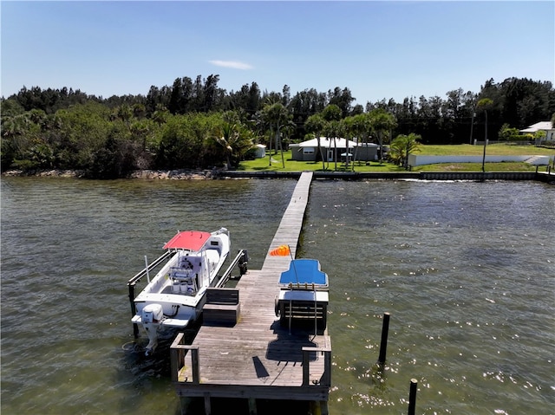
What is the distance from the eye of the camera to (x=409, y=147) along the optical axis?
52562 millimetres

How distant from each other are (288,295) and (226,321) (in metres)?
2.12

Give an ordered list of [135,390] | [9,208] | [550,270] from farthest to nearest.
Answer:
[9,208] > [550,270] > [135,390]

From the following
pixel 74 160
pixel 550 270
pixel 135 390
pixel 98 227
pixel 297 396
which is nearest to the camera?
pixel 297 396

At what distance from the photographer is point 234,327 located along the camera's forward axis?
36.2 ft

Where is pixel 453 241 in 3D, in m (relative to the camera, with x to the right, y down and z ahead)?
(10.77, 2.08, 22.58)

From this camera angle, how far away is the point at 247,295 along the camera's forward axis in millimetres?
13219

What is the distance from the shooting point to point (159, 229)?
81.8 feet

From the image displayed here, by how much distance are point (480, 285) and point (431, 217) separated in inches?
482

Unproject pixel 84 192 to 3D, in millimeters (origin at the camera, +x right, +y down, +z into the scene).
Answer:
(-20319, -1552, 38750)

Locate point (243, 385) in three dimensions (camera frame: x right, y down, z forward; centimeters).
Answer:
(-79, 411, 852)

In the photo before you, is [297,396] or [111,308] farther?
[111,308]

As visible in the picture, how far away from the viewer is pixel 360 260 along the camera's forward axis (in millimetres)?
19422

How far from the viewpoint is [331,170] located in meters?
50.3

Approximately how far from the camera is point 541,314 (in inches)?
560

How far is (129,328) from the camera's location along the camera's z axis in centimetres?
1330

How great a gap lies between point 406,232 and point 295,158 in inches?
1590

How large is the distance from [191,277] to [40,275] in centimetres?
975

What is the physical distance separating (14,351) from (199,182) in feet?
115

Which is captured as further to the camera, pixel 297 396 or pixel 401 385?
pixel 401 385

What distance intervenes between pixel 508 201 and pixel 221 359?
3376 cm

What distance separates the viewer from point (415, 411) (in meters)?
9.42

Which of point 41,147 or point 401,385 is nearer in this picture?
point 401,385
